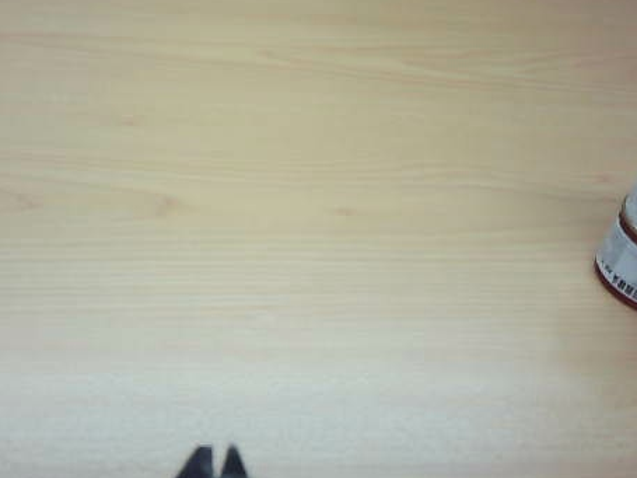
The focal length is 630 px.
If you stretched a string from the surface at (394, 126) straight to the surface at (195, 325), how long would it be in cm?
21.5 cm.

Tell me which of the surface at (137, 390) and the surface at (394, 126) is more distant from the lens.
The surface at (394, 126).

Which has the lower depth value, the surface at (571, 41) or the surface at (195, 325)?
The surface at (195, 325).

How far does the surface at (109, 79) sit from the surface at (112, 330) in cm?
22.8 cm.

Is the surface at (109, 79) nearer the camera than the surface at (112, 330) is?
No.

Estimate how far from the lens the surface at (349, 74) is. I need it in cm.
47.4 cm.

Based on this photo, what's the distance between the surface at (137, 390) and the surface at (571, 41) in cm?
50.4 cm.

